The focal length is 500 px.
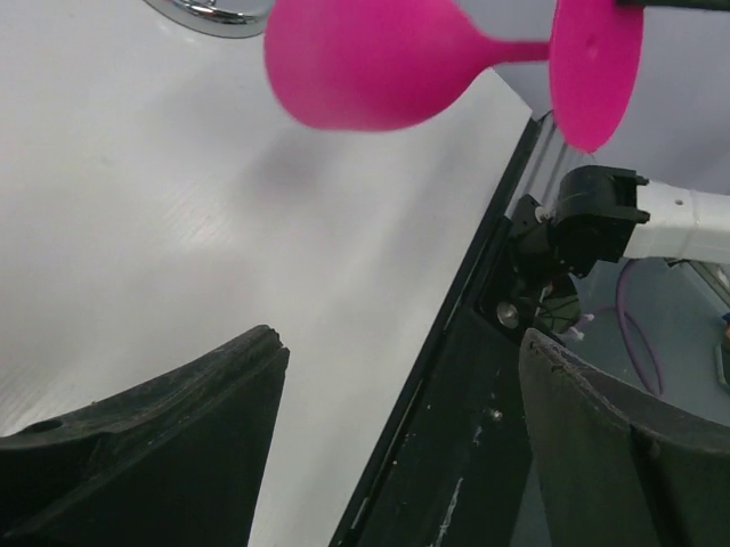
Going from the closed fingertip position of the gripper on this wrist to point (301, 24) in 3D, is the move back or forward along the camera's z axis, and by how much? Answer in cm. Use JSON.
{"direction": "forward", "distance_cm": 8.6}

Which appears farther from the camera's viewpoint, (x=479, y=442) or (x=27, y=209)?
(x=479, y=442)

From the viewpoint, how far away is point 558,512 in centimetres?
10.1

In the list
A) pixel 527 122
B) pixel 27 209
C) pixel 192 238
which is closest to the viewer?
pixel 27 209

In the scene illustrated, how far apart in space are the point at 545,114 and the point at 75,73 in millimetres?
586

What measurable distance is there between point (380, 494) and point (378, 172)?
0.968 feet

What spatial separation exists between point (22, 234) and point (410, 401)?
0.974ft

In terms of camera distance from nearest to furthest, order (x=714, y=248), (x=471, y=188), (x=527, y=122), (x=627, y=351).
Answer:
(x=714, y=248) < (x=471, y=188) < (x=627, y=351) < (x=527, y=122)

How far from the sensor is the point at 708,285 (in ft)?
2.585

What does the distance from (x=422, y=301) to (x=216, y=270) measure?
7.37 inches

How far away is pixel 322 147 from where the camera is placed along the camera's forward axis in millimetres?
472

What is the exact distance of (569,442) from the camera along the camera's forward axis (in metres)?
0.094

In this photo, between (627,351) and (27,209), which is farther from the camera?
(627,351)

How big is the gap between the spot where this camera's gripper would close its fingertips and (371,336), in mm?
275

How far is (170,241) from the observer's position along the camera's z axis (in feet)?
1.211

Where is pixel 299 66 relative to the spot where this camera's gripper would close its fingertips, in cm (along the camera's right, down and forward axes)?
(-4.2, -11.8, 9.5)

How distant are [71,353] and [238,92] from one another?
255mm

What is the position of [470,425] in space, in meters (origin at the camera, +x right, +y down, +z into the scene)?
(0.095, 0.137, 0.435)

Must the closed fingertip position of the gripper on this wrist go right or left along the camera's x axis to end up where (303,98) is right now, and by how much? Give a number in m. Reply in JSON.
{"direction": "left", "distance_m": 0.041}

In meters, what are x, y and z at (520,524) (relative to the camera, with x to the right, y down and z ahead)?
(0.138, 0.223, 0.422)

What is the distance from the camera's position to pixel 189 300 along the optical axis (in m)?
0.361

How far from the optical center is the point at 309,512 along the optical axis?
0.345m

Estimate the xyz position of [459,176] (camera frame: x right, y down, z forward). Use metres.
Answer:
(0.108, -0.111, 0.556)

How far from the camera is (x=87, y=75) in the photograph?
0.386 meters

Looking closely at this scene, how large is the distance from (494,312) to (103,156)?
0.361 meters

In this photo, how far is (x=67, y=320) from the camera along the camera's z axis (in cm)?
32.1

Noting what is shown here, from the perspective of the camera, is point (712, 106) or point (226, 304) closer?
point (226, 304)
